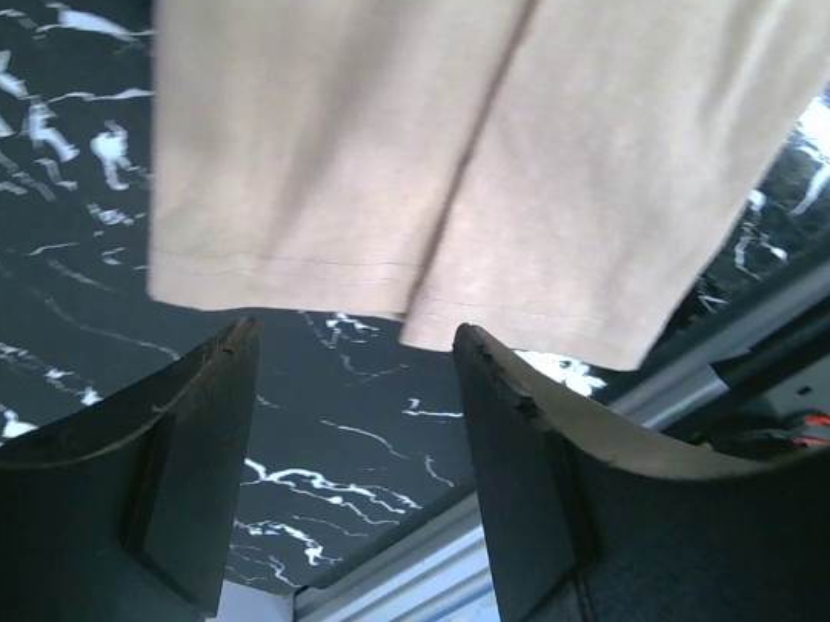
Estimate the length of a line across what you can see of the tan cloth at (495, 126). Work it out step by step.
Real span ≈ 20.7 cm
Endpoints: (157, 126), (789, 126)
Span in pixels = 789 - 157 = 632 px
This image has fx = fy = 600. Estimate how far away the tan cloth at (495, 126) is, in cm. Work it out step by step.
Distance from the camera = focal length * real span / span in pixels = 600 * 20.7 / 632 = 19.7 cm
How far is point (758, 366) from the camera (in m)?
0.277
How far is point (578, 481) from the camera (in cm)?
6.9
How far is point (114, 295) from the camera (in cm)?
22.6
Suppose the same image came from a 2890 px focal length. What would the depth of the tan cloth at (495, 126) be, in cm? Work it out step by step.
Distance from the camera = focal length * real span / span in pixels = 2890 * 20.7 / 632 = 94.7 cm
